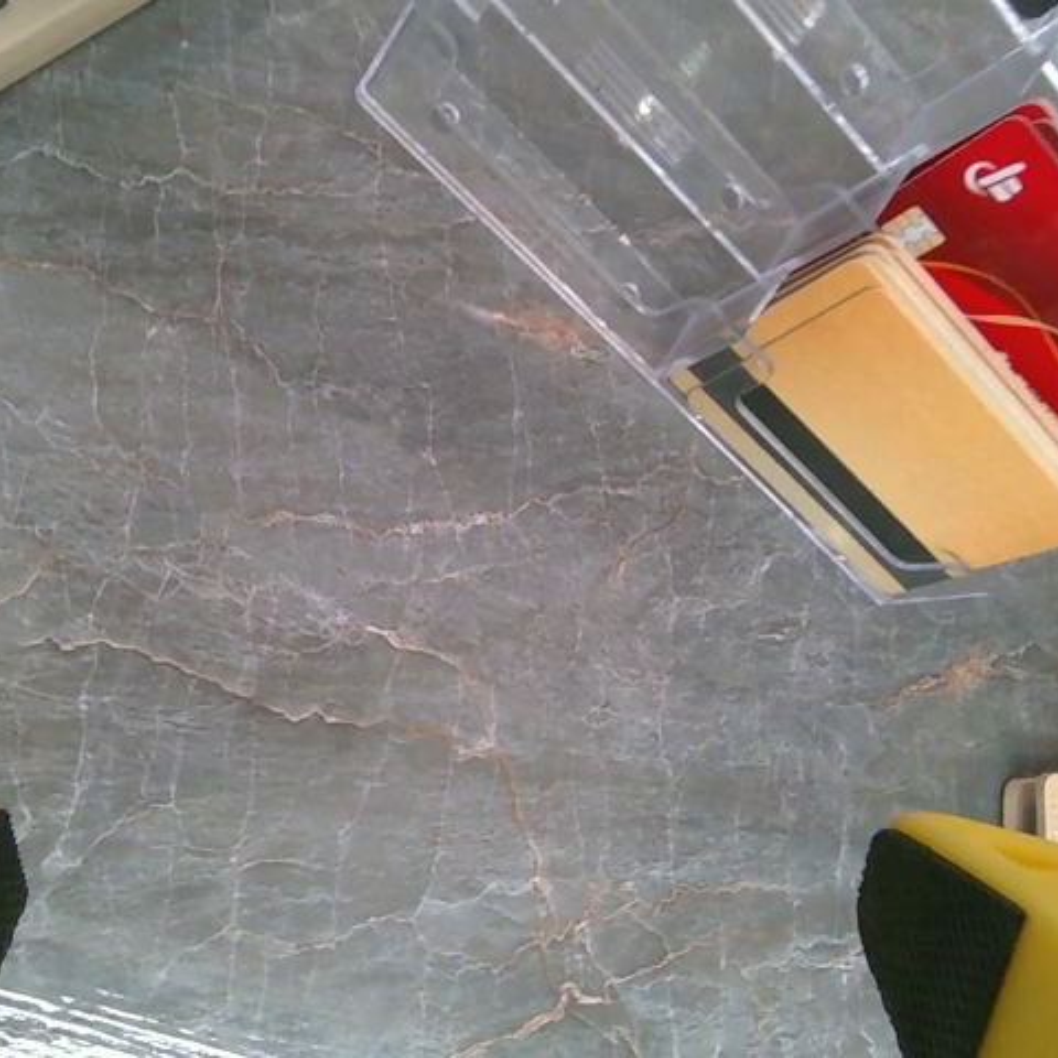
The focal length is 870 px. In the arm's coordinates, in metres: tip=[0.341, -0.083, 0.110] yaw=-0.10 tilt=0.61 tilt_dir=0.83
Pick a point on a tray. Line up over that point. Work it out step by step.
Tray: at (618, 155)
Spot straight below the gripper: (267, 707)
Error right in the image: about 0.090 m
Error up in the image: about 0.134 m
Image right, in the arm's axes = (cos(yaw), sin(yaw)) = (cos(-0.10), sin(-0.10)) = (0.995, -0.100)
Image up, in the arm's axes = (-sin(yaw), cos(yaw)) = (0.100, 0.995)
Move = error right * image right + error up * image up = 0.090 * (0.995, -0.100) + 0.134 * (0.100, 0.995) = (0.103, 0.124) m
New position = tip + move = (0.341, -0.083) + (0.103, 0.124) = (0.444, 0.041) m
Length of the move = sqrt(0.103^2 + 0.124^2) = 0.161 m
Already lined up (within 0.02 m)? 0.161 >= 0.02, so no
